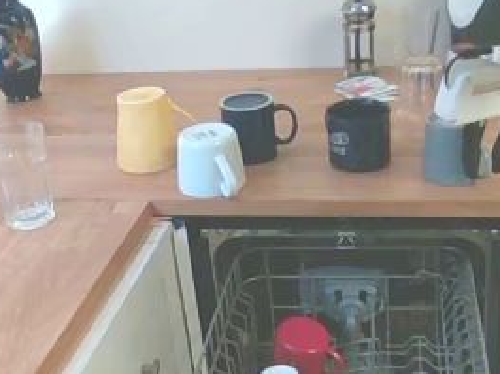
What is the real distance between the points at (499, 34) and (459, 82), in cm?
12.6
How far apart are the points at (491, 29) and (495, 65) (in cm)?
15.7
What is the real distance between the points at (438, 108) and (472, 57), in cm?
7.6
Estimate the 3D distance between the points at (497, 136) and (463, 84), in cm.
15.2
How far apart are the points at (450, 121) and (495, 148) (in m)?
0.14
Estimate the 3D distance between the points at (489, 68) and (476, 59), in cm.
2.0
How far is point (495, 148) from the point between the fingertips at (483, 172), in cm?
3.7
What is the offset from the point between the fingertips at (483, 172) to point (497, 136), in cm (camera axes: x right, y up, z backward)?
1.5, 5.0, 1.1
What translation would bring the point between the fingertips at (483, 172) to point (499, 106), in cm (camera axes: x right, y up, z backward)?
-0.1, 8.7, 7.5
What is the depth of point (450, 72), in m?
0.92
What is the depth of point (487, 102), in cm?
96.0
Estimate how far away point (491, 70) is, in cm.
93.7
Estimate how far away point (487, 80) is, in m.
0.94
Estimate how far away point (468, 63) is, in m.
0.93
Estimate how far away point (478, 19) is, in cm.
79.2
